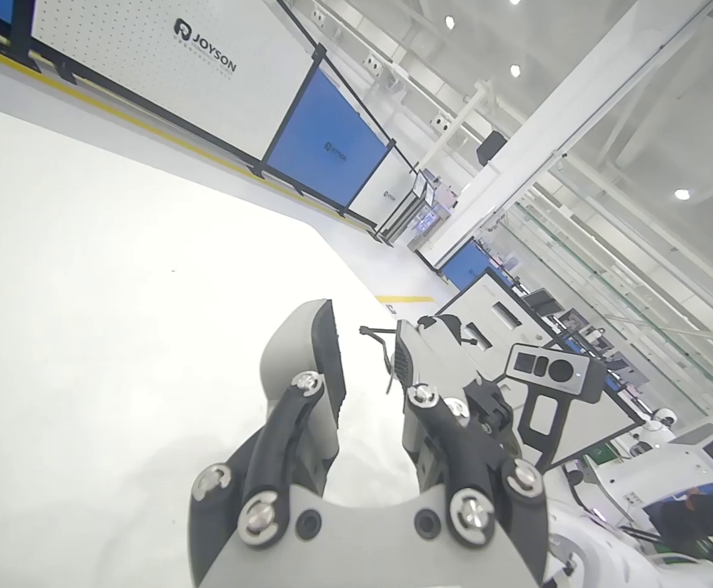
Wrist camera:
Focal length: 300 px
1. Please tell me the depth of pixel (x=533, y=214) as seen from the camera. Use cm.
approximately 471.3 cm
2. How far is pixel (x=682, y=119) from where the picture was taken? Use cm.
approximately 259.8 cm
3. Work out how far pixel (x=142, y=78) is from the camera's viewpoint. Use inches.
approximately 65.6 in
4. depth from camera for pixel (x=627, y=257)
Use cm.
approximately 427.2 cm
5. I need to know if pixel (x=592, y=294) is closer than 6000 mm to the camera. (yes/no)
yes
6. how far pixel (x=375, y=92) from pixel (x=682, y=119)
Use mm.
approximately 3887 mm
